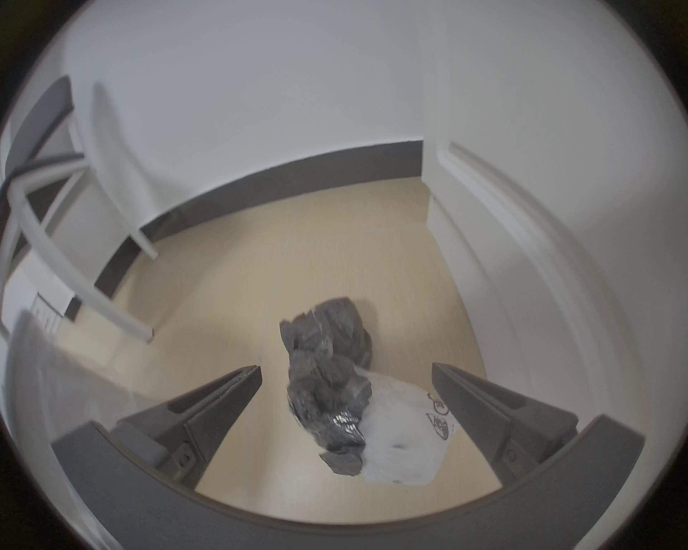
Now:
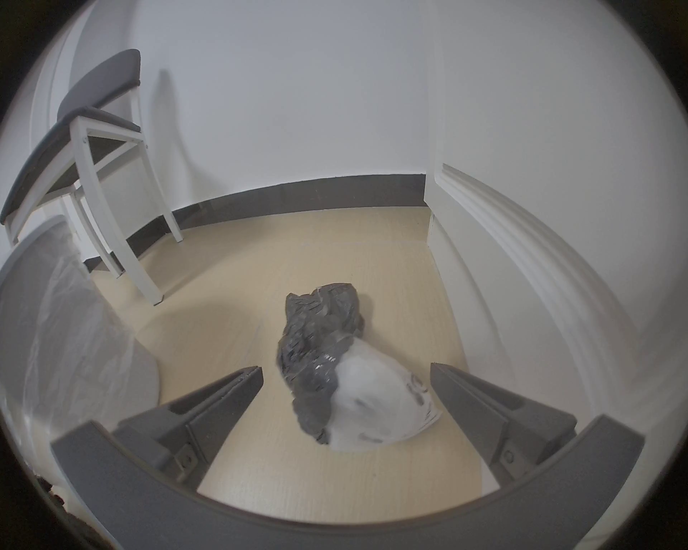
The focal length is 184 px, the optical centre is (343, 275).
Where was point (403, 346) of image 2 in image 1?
[416, 359]
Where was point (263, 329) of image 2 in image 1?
[265, 358]
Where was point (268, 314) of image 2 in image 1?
[266, 339]
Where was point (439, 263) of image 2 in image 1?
[444, 252]
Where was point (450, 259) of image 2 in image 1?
[460, 255]
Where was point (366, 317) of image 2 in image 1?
[371, 331]
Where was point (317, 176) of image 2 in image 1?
[290, 158]
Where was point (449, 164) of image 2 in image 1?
[461, 145]
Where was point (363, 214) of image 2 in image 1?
[348, 194]
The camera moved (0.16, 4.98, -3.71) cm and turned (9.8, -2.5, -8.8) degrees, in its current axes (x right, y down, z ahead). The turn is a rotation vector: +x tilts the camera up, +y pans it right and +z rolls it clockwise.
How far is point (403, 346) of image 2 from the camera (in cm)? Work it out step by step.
Match in image 1: (416, 359)
Lens distortion: too large to triangulate
Estimated depth: about 19.1 cm
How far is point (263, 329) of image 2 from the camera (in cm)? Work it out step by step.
Match in image 1: (265, 358)
Lens distortion: too large to triangulate
Estimated depth: about 22.8 cm
